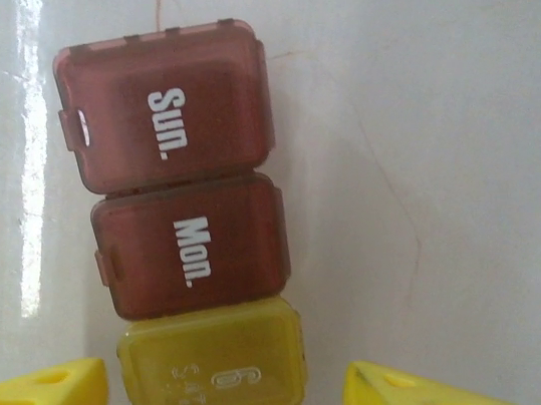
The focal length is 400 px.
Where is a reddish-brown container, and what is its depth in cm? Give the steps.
Position in the image: (203, 246)
Edge pixels: (99, 264), (285, 231)
Size in pixels = √((285 − 99)² + (264 − 231)²) = 189 px
Real size ≈ 4.0 cm
Distance = focal length × real size ÷ size in pixels = 400 × 4.0 ÷ 189 = 8.5 cm
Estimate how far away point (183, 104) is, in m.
0.076
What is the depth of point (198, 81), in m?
0.075
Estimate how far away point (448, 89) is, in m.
0.098
